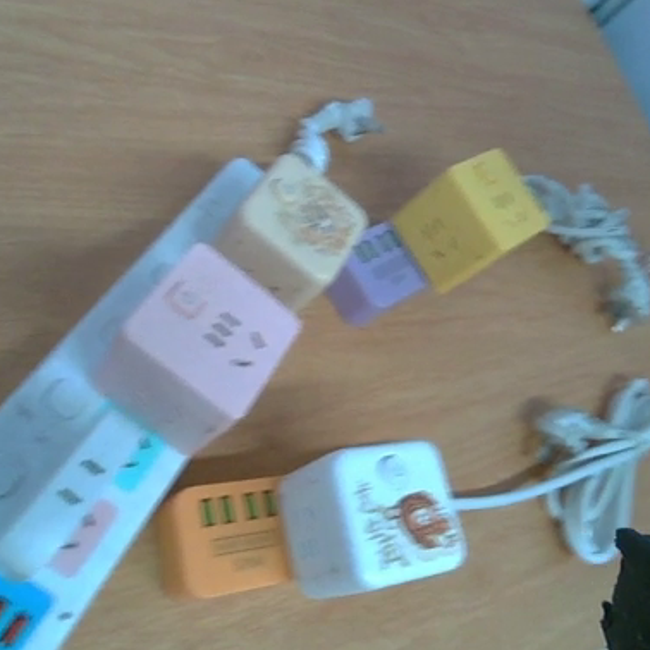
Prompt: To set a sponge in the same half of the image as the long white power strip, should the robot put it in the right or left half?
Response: Left.

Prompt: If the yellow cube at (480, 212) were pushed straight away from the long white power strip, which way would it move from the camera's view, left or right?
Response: Right.

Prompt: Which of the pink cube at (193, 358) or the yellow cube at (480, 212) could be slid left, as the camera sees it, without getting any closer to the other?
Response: The pink cube.

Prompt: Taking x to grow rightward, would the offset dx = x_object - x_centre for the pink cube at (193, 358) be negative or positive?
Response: Negative.

